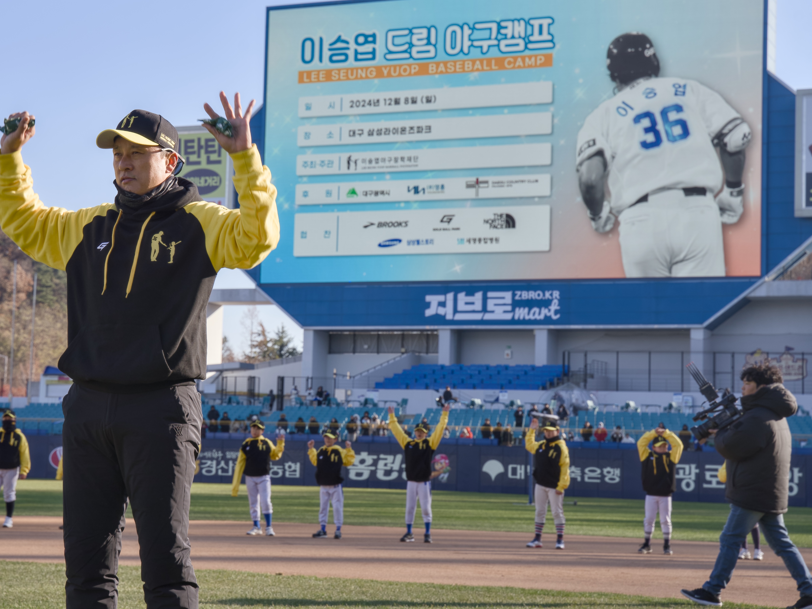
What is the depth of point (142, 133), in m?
5.08
